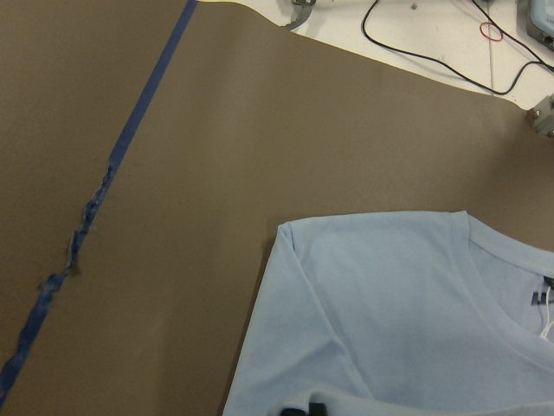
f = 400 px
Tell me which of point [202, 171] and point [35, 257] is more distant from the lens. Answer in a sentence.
Point [202, 171], it's more distant.

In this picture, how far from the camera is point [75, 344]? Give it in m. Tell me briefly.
Estimated at 0.249 m.

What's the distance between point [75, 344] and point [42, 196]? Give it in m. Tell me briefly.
roughly 0.108 m

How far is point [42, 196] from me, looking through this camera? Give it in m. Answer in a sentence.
The depth is 0.284 m.

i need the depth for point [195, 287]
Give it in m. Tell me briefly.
Somewhere near 0.278 m.

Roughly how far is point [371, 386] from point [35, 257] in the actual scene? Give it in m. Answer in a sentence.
I get 0.241 m.

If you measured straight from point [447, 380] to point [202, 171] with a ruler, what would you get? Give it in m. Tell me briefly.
Approximately 0.237 m.

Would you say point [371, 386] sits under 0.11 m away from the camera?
no

